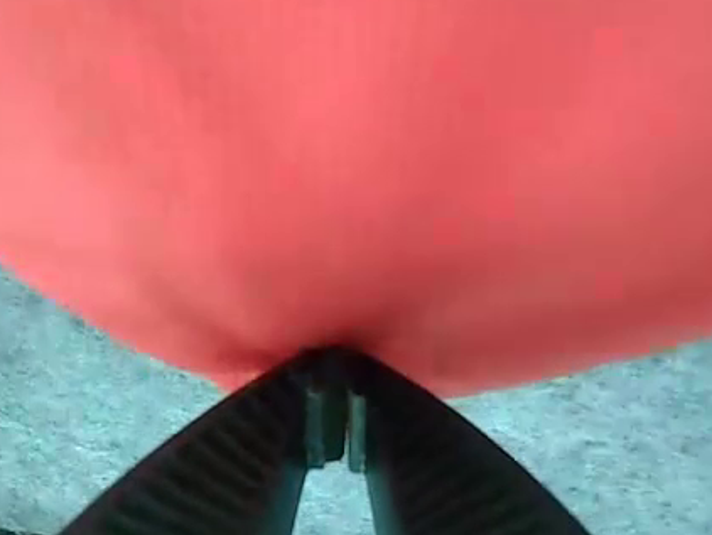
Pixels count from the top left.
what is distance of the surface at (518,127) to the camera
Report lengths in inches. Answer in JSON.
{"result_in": 3.9}
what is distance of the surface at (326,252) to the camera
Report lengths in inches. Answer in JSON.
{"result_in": 4.7}
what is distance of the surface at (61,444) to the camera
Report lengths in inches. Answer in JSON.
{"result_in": 7.6}
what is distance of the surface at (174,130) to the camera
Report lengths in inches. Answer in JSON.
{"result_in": 4.4}
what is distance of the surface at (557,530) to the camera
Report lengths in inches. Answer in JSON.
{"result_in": 3.5}
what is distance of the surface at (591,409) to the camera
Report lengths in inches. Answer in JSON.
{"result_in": 5.4}
